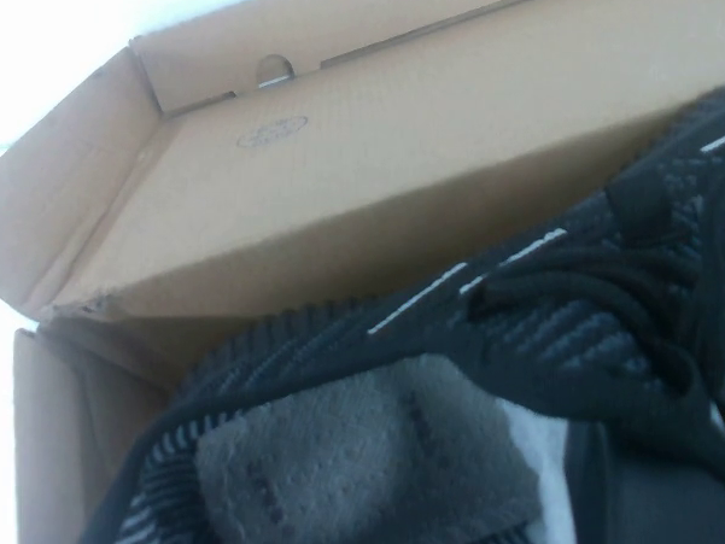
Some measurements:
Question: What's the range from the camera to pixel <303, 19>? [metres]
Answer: Approx. 0.401 metres.

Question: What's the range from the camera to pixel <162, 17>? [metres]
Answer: Approx. 0.436 metres.

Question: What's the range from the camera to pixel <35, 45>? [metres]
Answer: Approx. 0.449 metres.

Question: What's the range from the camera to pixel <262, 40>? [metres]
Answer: Approx. 0.405 metres.

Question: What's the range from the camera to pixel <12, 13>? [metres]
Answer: Approx. 0.445 metres.

